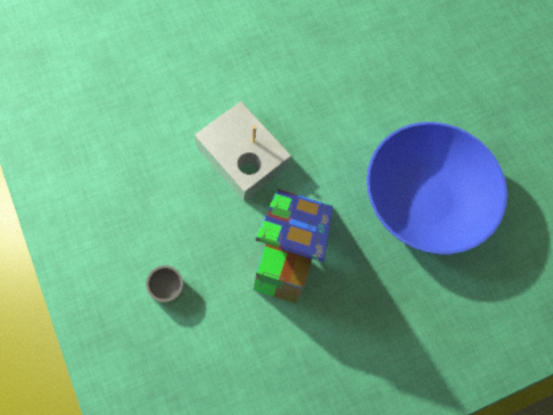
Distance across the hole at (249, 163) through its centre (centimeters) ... 2.9 cm
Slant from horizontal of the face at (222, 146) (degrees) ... 0 deg
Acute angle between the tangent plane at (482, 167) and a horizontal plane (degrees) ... 59 deg
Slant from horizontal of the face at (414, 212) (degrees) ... 1 deg
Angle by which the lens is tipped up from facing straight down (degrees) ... 19 deg
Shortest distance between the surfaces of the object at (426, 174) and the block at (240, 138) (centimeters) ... 9.0 cm
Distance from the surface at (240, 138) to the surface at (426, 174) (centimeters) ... 23.1 cm
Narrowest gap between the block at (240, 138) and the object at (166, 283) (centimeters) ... 11.7 cm
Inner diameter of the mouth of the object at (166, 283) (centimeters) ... 3.5 cm
